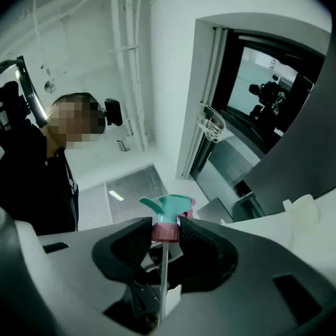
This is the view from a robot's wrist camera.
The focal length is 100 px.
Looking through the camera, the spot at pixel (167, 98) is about 1.10 meters away.
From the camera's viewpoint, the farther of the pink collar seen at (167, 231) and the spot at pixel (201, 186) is the spot at pixel (201, 186).
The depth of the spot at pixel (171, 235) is 0.09 meters.
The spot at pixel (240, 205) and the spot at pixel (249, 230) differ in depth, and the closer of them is the spot at pixel (249, 230).
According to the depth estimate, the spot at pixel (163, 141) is 1.86 meters from the camera.
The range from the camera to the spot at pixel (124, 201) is 1.73 meters.
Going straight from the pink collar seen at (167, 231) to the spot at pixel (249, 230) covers 0.56 meters.
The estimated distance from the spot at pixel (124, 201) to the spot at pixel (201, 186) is 1.49 meters.
